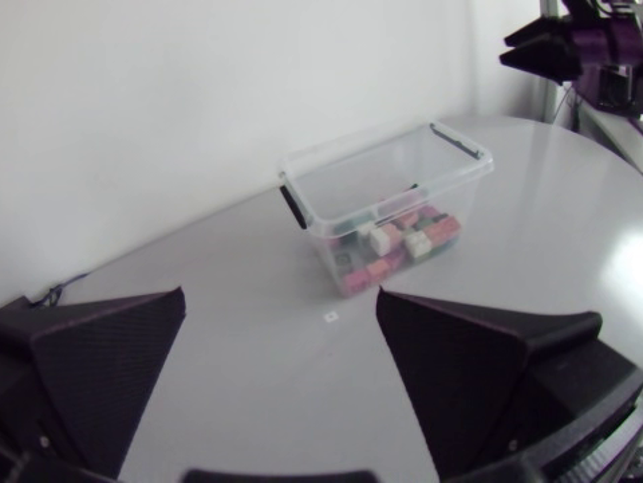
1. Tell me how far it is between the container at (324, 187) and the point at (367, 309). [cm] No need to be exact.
21 centimeters
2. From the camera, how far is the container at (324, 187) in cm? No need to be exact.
49 centimeters
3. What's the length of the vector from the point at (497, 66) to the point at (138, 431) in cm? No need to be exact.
142 centimeters
